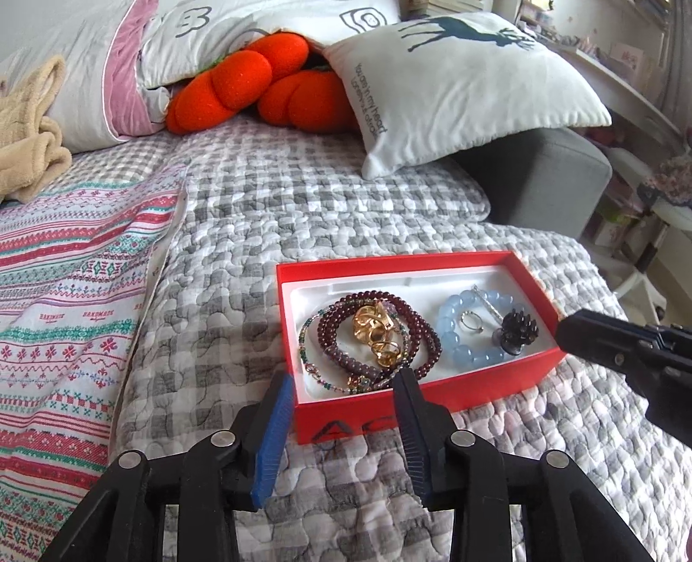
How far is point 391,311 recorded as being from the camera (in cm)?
19.2

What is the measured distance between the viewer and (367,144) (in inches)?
16.99

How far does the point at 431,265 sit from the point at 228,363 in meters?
0.157

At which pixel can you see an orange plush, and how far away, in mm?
(242,82), 496 mm

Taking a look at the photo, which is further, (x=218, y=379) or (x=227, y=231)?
(x=227, y=231)

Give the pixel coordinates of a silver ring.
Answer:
(470, 320)

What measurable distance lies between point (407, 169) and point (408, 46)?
20.8 centimetres

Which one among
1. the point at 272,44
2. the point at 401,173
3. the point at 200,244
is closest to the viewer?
the point at 200,244

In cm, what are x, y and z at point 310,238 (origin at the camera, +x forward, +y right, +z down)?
(30.6, -3.5, -5.1)

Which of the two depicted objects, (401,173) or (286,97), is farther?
(286,97)

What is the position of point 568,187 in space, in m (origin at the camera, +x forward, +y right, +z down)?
(0.378, 0.333, -0.155)

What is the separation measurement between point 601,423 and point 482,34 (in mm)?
558

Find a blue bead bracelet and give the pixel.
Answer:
[469, 352]

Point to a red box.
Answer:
[433,396]

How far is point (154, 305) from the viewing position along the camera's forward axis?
0.245 metres

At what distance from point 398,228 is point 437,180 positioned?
0.565 ft

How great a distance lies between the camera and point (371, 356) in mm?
179

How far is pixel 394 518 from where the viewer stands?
0.144 metres

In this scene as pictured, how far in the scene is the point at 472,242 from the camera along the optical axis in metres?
0.336

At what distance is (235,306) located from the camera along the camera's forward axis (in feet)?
0.785

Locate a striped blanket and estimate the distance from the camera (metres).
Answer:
(74, 268), 0.293 metres

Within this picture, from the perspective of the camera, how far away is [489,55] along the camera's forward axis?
0.340m
